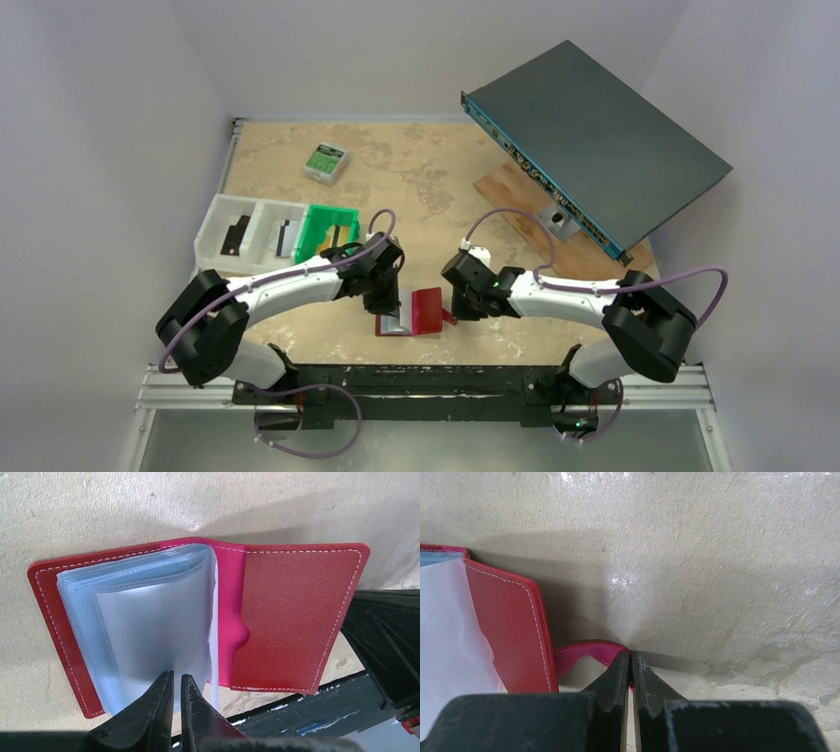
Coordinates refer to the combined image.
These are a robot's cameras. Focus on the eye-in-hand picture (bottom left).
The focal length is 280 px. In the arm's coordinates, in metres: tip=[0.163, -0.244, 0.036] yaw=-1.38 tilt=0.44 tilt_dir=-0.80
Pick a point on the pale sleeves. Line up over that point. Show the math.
Pale sleeves: pixel (146, 617)
Spot straight below the gripper: (172, 669)
Gap right in the picture ≈ -0.011 m
Gap up in the picture ≈ 0.036 m
Picture right, in the arm's axes = (cos(yaw), sin(yaw)) = (cos(-1.38), sin(-1.38)) = (0.190, -0.982)
Picture up, in the arm's axes = (-sin(yaw), cos(yaw)) = (0.982, 0.190)
Move = gap right × picture right + gap up × picture up = -0.011 × (0.190, -0.982) + 0.036 × (0.982, 0.190) = (0.033, 0.018) m
New position = tip + move = (0.163, -0.244) + (0.033, 0.018) = (0.196, -0.226) m
Distance to move = √(0.033² + 0.018²) = 0.038 m
Lined up to begin with (within 0.02 m)? 0.038 ≥ 0.02, so no
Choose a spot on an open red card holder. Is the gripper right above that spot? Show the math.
Open red card holder: pixel (297, 617)
Spot straight below the gripper: (172, 669)
Gap right in the picture ≈ 0.069 m
Gap up in the picture ≈ 0.024 m
Picture right, in the arm's axes = (cos(yaw), sin(yaw)) = (cos(-1.38), sin(-1.38)) = (0.190, -0.982)
Picture up, in the arm's axes = (-sin(yaw), cos(yaw)) = (0.982, 0.190)
Move = gap right × picture right + gap up × picture up = 0.069 × (0.190, -0.982) + 0.024 × (0.982, 0.190) = (0.037, -0.063) m
New position = tip + move = (0.163, -0.244) + (0.037, -0.063) = (0.200, -0.307) m
Distance to move = √(0.037² + (-0.063)²) = 0.073 m
Lined up (within 0.02 m)? 0.073 ≥ 0.02, so no
